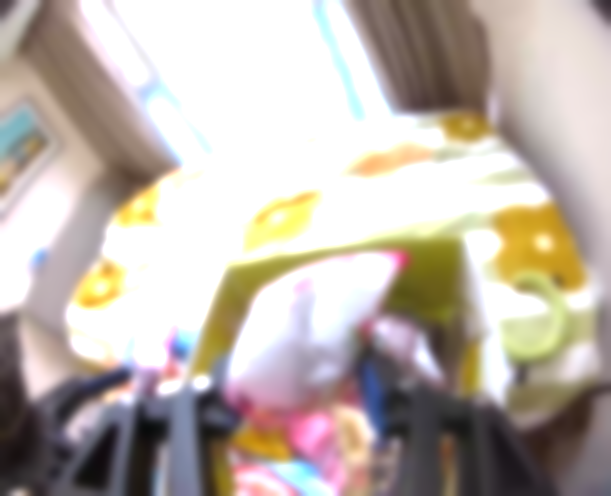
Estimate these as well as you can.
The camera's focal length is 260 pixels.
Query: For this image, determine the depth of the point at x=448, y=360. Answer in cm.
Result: 21.0
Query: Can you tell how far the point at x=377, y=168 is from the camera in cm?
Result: 71.8
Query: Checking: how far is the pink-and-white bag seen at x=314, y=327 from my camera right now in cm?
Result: 8.8
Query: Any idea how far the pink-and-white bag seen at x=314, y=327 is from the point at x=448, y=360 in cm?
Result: 20.3
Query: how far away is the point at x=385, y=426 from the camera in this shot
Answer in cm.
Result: 6.0
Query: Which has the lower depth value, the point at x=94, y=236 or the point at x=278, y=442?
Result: point at x=278, y=442
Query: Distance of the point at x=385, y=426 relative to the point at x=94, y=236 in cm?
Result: 156.6
